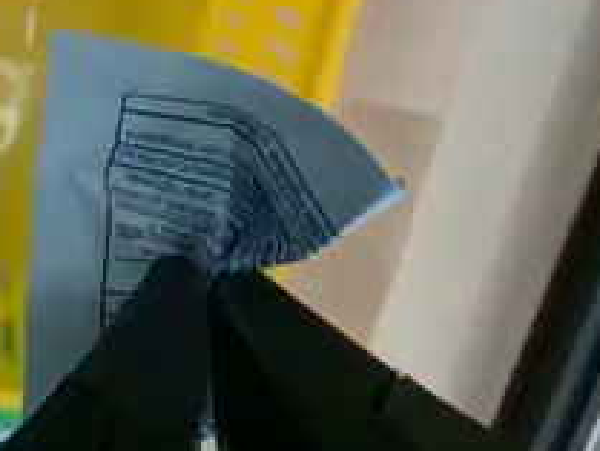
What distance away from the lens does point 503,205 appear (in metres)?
0.295

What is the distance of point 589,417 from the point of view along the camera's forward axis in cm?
32.4

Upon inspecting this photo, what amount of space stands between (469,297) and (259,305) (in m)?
0.218

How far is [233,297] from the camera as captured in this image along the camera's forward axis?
99 mm

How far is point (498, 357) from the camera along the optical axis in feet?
1.057

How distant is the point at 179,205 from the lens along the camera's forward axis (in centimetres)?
11.1

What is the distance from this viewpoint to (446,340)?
313mm

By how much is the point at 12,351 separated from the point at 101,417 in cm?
15.6

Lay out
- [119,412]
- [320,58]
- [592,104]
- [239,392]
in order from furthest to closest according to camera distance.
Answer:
[592,104]
[320,58]
[239,392]
[119,412]

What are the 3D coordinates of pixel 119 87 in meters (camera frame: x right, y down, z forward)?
(-0.021, -0.016, 0.109)

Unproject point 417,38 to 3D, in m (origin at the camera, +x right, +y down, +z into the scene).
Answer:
(0.031, -0.051, 0.262)

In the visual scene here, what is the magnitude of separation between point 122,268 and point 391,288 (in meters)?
0.192

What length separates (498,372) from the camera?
325mm

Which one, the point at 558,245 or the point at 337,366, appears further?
the point at 558,245

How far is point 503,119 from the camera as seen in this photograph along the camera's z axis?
282 mm

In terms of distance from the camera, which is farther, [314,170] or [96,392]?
[314,170]

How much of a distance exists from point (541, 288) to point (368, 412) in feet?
0.811

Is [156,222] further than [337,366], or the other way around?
[156,222]

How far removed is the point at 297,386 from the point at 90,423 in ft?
0.063

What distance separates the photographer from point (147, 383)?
0.076 metres

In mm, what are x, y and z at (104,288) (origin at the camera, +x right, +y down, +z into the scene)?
(-24, 8, 112)

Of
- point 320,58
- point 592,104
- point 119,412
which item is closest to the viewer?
point 119,412

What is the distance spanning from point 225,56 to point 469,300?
123mm
